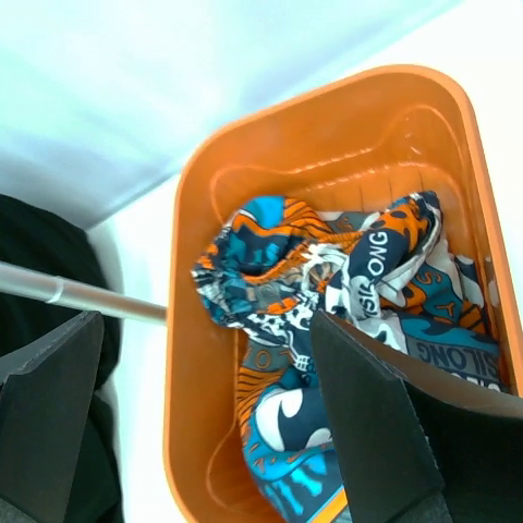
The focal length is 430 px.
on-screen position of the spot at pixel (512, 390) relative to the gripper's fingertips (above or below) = Below
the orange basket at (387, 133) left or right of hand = Right
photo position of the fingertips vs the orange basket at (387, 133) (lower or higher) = Lower
